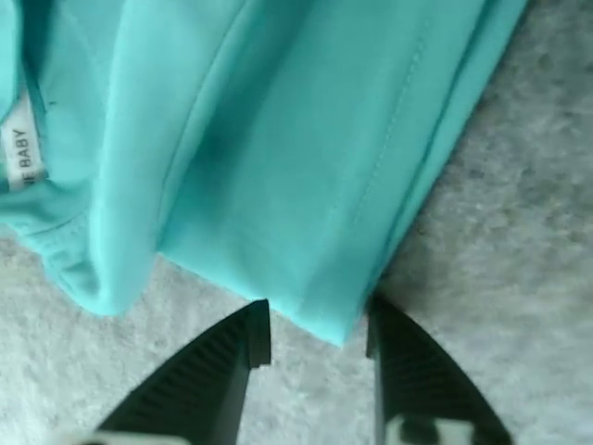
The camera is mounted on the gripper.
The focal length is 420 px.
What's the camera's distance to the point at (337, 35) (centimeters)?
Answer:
10.6cm
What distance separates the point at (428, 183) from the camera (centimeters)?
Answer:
10.9cm
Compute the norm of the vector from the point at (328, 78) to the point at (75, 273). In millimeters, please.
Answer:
105mm
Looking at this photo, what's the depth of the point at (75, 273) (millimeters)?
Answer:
144mm
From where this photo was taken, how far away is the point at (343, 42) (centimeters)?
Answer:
10.6cm
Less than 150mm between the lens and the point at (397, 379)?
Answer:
yes
